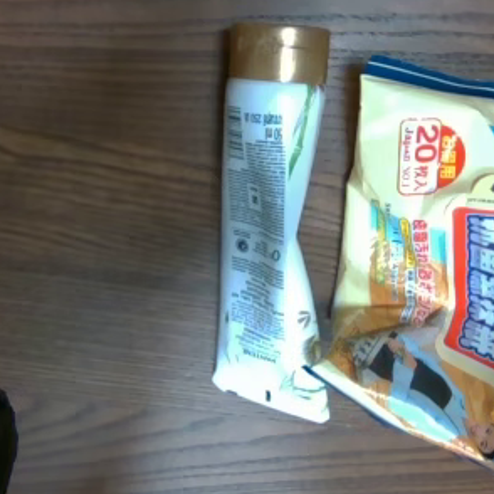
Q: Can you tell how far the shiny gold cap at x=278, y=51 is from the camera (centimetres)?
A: 24.5 cm.
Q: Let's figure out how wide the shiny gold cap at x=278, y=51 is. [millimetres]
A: 24 mm.
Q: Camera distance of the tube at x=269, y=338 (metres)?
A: 0.289 m.
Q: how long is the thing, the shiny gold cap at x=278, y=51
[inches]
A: 1.8 in.
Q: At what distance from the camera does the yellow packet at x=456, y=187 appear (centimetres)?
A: 27.7 cm.
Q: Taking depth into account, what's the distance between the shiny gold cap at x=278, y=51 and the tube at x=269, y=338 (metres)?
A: 0.145 m.
